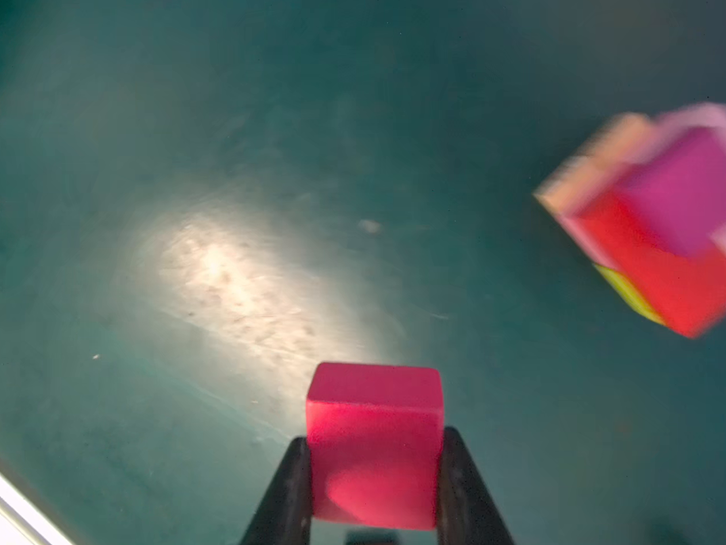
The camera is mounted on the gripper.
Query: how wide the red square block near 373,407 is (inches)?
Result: 1 inch.
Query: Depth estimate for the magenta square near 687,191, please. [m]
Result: 0.13 metres.
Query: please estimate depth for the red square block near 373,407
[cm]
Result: 8 centimetres.
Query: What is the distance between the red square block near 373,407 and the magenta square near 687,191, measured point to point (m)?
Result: 0.13 metres.
